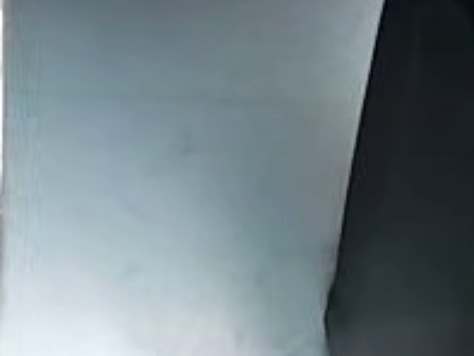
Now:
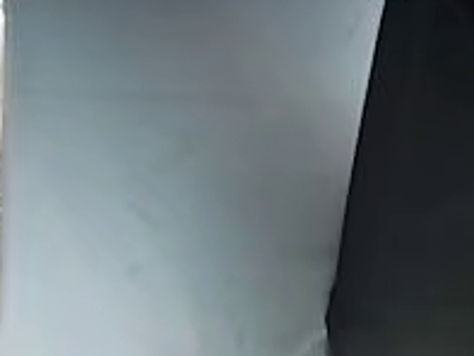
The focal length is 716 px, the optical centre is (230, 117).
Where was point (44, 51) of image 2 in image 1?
moved
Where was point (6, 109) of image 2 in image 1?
moved
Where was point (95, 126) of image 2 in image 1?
moved
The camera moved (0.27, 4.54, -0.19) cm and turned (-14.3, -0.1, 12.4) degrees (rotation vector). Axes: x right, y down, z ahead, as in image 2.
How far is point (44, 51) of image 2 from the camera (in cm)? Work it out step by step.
Same point in image 1: it moved, so can't triangulate
Depth by eye ≈ 7.7 cm
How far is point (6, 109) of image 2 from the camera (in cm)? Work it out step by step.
Same point in image 1: it moved, so can't triangulate
Depth by eye ≈ 7.6 cm
